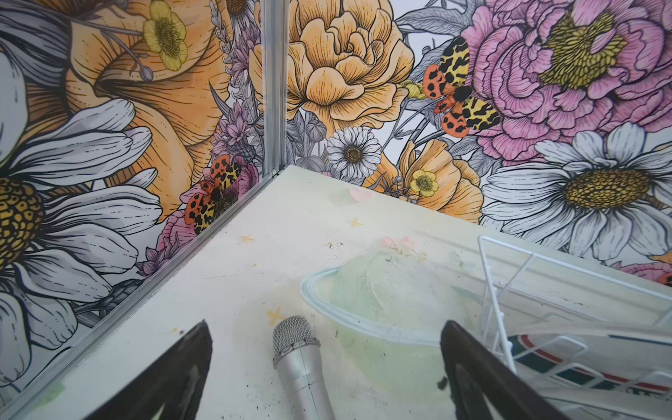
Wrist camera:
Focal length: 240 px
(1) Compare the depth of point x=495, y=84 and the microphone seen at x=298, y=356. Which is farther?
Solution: point x=495, y=84
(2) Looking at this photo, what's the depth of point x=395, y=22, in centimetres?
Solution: 40.1 cm
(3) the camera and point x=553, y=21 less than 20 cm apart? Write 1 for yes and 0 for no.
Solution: 0
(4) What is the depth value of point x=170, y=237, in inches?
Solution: 15.0 in
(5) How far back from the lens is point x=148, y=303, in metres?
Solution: 0.287 m
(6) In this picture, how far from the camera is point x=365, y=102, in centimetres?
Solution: 48.0 cm
